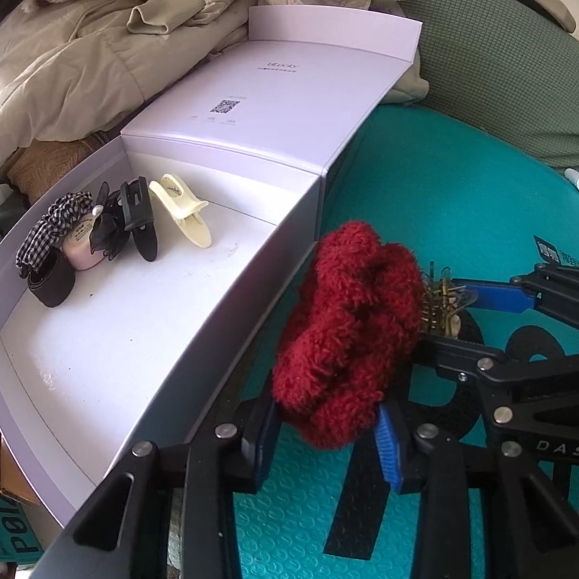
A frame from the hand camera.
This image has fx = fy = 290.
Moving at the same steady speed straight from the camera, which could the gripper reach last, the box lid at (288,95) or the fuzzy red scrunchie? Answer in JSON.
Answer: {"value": "the box lid"}
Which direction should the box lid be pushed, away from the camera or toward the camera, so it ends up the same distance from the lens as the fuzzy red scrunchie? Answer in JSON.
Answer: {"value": "toward the camera"}
